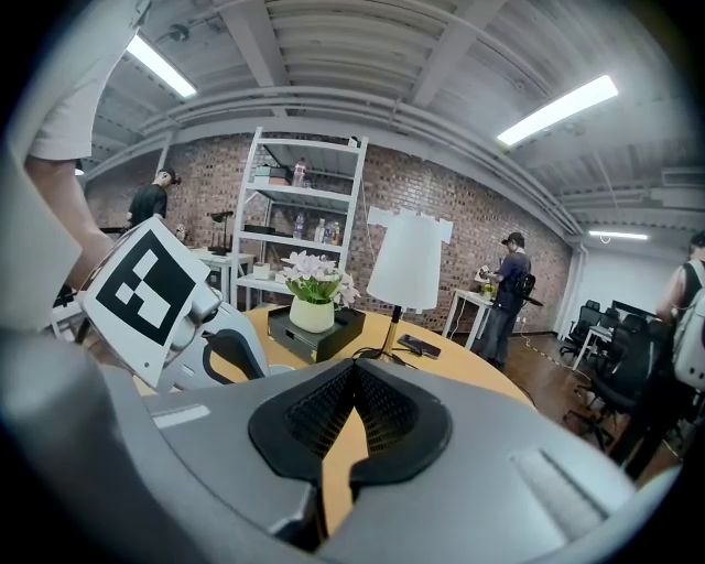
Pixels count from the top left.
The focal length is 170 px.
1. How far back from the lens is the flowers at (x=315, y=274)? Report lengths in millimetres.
approximately 379 mm
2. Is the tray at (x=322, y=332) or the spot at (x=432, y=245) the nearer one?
the spot at (x=432, y=245)
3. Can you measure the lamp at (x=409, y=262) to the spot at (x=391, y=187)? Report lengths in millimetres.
approximately 1887 mm
